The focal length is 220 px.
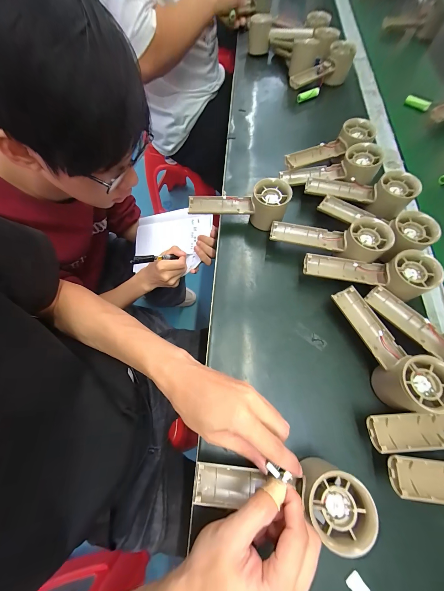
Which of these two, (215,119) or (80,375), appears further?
(215,119)

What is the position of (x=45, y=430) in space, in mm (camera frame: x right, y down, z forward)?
(-201, 155, 232)

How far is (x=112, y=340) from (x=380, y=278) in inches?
14.18

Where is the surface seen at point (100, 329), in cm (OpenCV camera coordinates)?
(-15.5, 4.5, 26.9)

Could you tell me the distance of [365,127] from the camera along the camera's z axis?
0.412 metres

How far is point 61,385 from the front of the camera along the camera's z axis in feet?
0.834

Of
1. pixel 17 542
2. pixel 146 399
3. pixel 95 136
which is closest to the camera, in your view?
pixel 17 542

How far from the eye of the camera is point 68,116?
257mm

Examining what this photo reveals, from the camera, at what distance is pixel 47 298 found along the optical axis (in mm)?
239

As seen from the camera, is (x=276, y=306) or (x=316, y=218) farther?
(x=316, y=218)

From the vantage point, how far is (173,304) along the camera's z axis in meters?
1.046

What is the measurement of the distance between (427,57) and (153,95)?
0.785 m

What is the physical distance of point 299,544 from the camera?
154mm

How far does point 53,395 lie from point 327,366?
34.0 centimetres

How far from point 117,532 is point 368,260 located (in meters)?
0.585

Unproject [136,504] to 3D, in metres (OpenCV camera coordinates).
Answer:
(-0.147, 0.358, 0.346)

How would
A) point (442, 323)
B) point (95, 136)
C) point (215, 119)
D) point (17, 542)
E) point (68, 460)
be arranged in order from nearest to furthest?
point (17, 542), point (68, 460), point (95, 136), point (442, 323), point (215, 119)

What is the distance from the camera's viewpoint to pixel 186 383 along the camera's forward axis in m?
0.210

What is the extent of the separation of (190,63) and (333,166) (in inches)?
25.28

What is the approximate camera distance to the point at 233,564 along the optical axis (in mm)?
149

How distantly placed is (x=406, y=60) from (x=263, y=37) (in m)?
0.411

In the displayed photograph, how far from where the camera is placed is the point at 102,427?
0.288 metres

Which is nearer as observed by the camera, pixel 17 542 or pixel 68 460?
pixel 17 542
